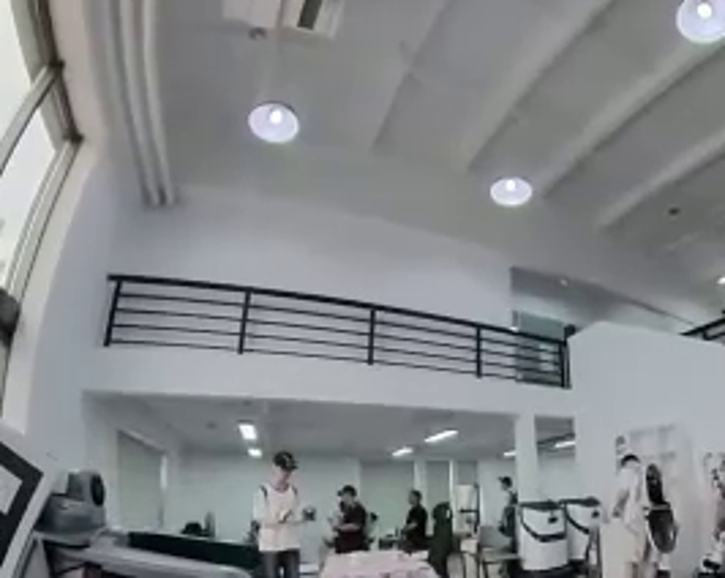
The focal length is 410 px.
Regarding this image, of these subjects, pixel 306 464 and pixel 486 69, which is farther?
pixel 306 464

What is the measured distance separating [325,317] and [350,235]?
1.26 m

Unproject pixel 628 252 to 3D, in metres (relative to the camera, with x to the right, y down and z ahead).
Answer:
(4.820, -1.027, 7.039)

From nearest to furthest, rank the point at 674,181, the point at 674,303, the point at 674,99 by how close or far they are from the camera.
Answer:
the point at 674,99 → the point at 674,181 → the point at 674,303

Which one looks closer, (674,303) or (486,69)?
(486,69)

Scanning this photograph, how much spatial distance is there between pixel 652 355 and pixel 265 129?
5038 mm

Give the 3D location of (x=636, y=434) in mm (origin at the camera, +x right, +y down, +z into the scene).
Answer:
(3114, 1570, 3889)

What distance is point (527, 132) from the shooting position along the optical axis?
19.580 feet

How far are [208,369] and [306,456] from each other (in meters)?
3.80

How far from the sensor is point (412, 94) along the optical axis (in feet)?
18.98

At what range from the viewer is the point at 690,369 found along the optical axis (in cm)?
349.5

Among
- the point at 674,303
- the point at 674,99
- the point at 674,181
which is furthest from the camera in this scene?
the point at 674,303

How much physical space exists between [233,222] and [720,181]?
23.557 feet

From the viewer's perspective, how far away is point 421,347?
5.54 m

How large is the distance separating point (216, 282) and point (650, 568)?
19.090ft

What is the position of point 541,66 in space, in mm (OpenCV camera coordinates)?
(1862, -2841, 4887)

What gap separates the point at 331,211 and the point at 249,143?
156.5 cm

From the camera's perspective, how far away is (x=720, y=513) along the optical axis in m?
1.23

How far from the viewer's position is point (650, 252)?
7162 mm

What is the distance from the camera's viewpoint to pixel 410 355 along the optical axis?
5.45 metres

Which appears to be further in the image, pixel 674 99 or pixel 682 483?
pixel 674 99

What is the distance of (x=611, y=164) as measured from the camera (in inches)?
234.70

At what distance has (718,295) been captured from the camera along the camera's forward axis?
22.905 feet
